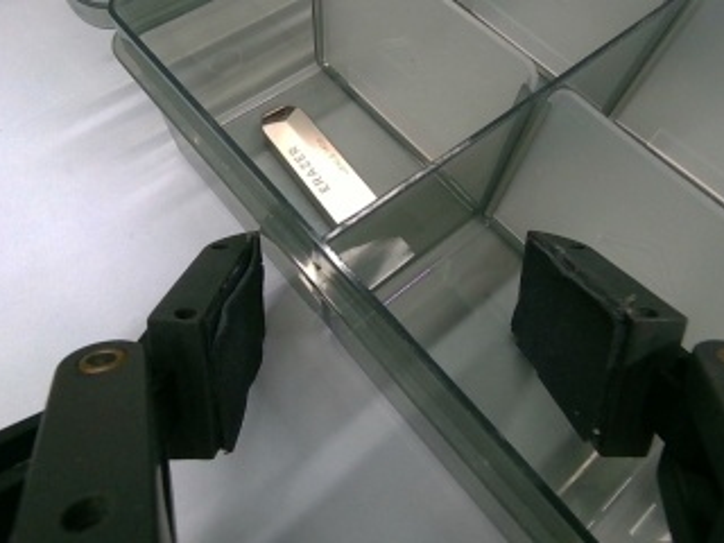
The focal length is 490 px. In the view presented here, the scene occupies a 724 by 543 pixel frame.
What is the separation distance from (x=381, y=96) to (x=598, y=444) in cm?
9.3

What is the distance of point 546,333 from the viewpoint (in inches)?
3.22

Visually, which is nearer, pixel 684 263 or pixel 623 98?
pixel 684 263

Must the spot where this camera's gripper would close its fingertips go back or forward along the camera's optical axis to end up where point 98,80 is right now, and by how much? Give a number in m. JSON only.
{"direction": "forward", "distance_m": 0.023}

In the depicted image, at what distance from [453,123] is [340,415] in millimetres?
67

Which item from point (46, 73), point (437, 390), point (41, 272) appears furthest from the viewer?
point (46, 73)

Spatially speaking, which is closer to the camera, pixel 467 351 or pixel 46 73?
pixel 467 351

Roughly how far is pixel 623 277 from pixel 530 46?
0.094 metres

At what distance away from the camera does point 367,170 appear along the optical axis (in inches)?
4.91

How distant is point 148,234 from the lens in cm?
11.6

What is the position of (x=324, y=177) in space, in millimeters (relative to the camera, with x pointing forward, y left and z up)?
(117, 9, 22)

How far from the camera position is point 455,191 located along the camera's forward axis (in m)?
0.093

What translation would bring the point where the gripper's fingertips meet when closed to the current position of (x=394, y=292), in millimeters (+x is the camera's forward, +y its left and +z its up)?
(-2, 3, 2)

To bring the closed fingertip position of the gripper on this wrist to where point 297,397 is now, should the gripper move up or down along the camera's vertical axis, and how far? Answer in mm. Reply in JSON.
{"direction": "down", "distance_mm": 19}

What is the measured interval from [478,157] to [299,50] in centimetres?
8.0

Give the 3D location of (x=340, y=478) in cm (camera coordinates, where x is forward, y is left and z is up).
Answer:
(9.5, 0.4, -4.0)

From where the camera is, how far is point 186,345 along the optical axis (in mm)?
61

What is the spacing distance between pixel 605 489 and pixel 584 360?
4.1cm

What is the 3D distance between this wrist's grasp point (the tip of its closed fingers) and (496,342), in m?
0.022

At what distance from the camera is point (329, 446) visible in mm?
97

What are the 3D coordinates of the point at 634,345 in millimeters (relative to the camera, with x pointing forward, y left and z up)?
(62, -35, -9)

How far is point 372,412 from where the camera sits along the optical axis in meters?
0.100

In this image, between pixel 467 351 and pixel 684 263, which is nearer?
pixel 684 263

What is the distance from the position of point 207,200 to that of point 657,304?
0.321ft

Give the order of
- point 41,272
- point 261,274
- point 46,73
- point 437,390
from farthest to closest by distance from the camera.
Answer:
1. point 46,73
2. point 41,272
3. point 261,274
4. point 437,390

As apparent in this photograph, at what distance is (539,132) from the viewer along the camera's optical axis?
8.9 centimetres

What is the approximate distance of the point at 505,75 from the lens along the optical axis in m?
0.088
